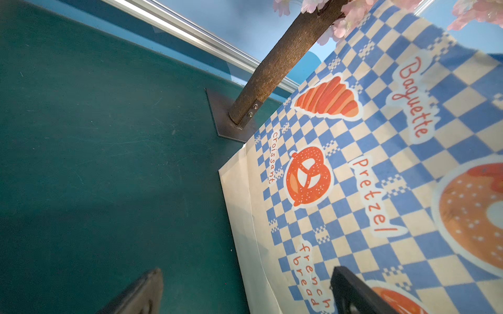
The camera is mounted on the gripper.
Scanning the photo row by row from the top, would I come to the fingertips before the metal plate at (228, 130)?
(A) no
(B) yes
A
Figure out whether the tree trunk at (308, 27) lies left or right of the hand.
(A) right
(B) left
A
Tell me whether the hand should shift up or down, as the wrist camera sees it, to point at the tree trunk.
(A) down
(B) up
B
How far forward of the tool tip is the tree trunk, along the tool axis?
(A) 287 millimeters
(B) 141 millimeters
A
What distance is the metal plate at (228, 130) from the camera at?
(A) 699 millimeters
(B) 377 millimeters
B
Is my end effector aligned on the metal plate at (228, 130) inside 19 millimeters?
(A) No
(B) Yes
A
